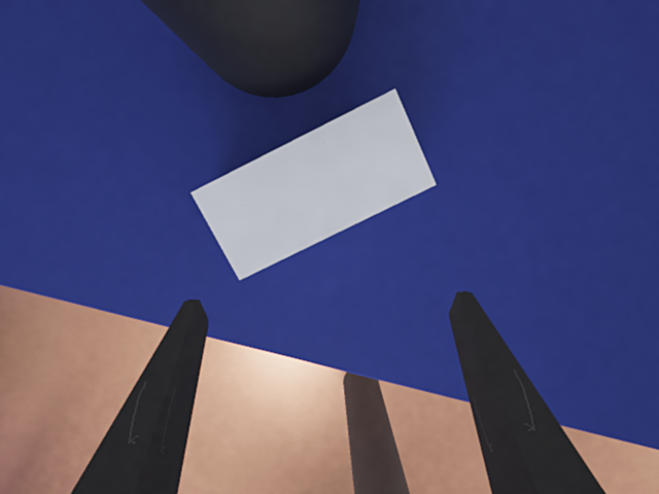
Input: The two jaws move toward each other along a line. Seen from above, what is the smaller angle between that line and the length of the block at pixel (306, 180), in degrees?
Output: 25
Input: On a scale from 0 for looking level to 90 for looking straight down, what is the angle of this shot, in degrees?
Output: 79
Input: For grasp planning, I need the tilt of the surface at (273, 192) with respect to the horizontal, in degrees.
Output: 0
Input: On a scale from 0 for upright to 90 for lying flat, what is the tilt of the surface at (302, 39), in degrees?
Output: 0
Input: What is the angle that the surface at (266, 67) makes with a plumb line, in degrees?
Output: 0
